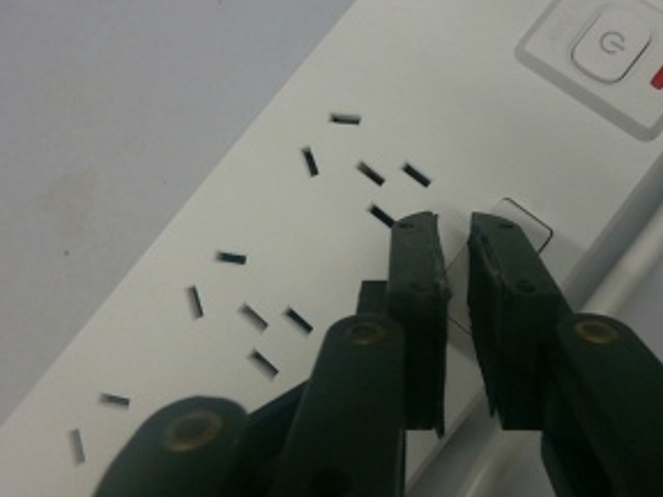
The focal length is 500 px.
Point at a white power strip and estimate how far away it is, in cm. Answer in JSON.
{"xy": [503, 88], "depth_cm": 12.0}
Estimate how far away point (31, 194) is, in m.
0.164
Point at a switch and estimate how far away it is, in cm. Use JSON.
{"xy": [611, 47], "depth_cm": 11.6}
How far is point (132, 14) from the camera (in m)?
0.171
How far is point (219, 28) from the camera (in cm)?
16.5
